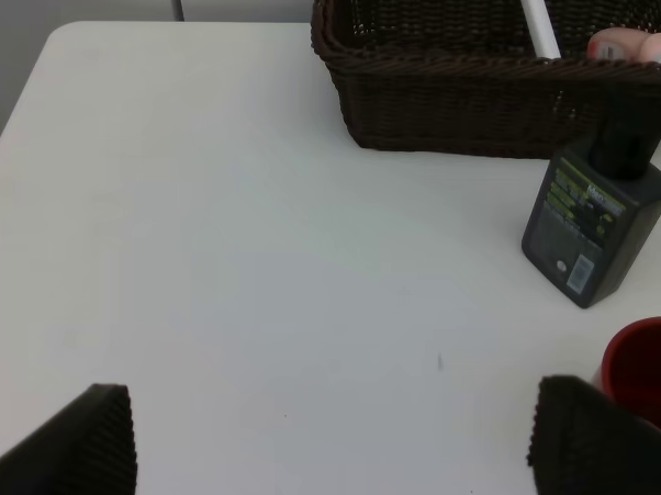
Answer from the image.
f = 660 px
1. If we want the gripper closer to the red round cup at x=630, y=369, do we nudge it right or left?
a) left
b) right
b
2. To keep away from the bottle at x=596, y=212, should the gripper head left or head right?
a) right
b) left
b
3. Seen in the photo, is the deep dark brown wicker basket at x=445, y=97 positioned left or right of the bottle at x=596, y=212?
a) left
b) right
a
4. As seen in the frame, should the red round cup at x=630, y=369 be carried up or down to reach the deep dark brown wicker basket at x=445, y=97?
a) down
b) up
b
